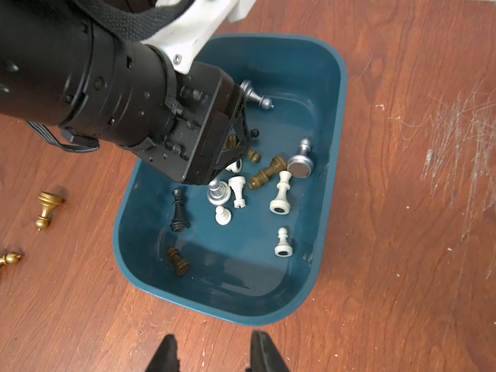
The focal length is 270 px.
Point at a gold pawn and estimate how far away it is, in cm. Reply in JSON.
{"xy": [52, 201], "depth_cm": 31.3}
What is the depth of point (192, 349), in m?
0.24
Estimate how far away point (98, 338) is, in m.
0.26
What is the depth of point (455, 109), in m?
0.26
